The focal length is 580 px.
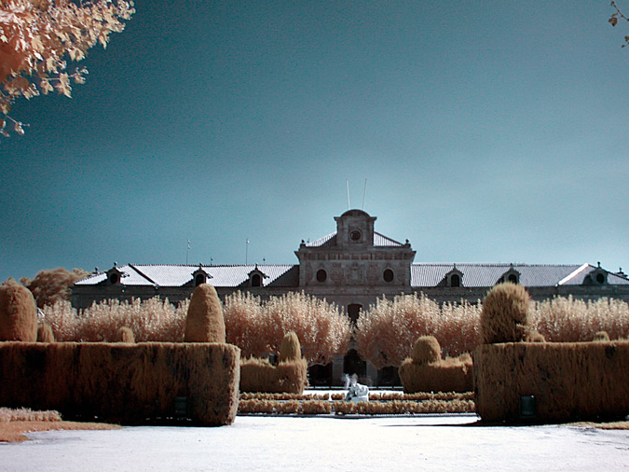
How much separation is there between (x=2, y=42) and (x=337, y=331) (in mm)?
37924

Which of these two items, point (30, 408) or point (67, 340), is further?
point (67, 340)

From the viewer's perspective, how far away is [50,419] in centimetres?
1495

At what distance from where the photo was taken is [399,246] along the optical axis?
1978 inches

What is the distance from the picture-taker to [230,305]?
1606 inches

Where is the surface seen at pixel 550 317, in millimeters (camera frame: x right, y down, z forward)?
(15347, 5307, 37016)

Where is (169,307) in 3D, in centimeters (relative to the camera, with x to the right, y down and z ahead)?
(-1082, 533, 4456)

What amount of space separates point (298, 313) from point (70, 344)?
2363 centimetres

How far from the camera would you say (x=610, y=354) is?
50.0 ft

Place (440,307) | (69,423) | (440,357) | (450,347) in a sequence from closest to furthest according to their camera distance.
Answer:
(69,423)
(440,357)
(450,347)
(440,307)

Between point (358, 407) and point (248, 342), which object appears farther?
point (248, 342)

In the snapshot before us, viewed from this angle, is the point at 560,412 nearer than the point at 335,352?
Yes

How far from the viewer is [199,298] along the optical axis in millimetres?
17132

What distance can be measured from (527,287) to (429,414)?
34.1 meters

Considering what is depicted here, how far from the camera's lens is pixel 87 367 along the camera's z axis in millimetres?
16307

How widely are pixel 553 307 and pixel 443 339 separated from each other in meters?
7.62

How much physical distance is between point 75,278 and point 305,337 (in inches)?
1459

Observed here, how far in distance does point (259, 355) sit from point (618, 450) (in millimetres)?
30447

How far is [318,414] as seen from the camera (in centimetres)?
2096

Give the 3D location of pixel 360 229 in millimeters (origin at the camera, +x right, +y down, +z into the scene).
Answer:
(4031, -617, 50968)

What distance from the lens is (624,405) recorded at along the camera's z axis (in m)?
15.0

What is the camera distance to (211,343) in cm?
1646

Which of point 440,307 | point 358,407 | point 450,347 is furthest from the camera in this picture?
point 440,307
